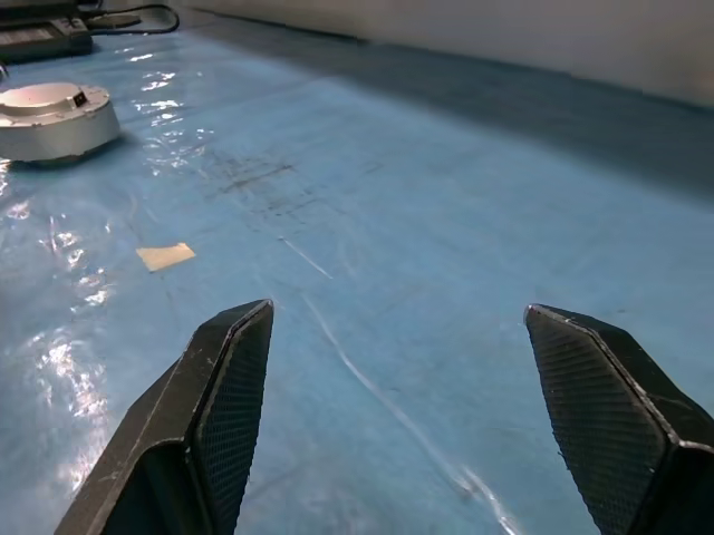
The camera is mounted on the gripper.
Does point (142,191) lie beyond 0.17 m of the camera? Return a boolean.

true

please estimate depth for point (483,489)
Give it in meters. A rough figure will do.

0.13 m

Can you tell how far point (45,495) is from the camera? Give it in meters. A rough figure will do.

0.13 m

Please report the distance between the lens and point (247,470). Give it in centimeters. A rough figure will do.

8 cm

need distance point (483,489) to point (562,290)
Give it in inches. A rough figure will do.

4 in

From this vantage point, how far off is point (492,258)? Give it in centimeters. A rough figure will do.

21 cm

